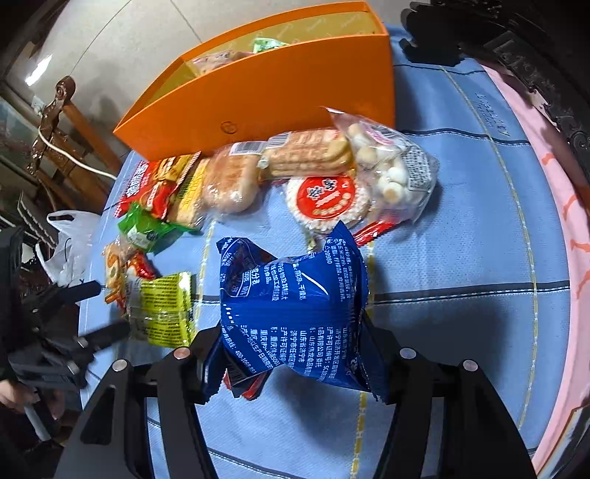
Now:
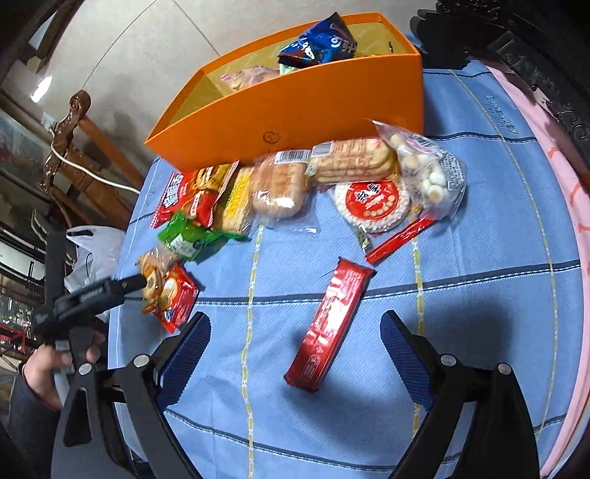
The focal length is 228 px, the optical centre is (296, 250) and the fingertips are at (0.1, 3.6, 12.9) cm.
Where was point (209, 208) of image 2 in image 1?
[165, 199]
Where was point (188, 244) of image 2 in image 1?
[142, 236]
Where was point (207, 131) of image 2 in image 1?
[167, 121]
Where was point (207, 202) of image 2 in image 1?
[164, 194]
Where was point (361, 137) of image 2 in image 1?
[320, 127]
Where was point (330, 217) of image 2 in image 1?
[281, 214]
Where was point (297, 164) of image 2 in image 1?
[250, 156]
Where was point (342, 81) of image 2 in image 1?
[306, 65]
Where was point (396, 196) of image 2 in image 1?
[352, 194]
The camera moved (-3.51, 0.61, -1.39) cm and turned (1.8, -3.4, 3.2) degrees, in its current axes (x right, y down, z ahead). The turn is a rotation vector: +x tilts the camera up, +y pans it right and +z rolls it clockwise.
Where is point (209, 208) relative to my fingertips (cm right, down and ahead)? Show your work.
Same point in image 1: (165, 199)
Lens distortion: too large to triangulate
Estimated depth ≈ 23.9 cm
Right of the camera ≈ -9.7 cm
Down from the camera ≈ -4.7 cm
From the fingertips = (right, down, depth) - fingertips = (-9.7, -4.7, 23.9) - (0.1, 3.6, 12.9) = (-9.8, -8.3, 11.0) cm
Is that point where the fingertips would close? no
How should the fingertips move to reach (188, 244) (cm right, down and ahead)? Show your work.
Same point in image 1: (142, 236)
Lens distortion: too large to triangulate
Estimated depth ≈ 22.4 cm
Right of the camera ≈ -11.5 cm
Down from the camera ≈ -0.6 cm
From the fingertips = (right, down, depth) - fingertips = (-11.5, -0.6, 22.4) - (0.1, 3.6, 12.9) = (-11.6, -4.2, 9.5) cm
Is that point where the fingertips would close? no
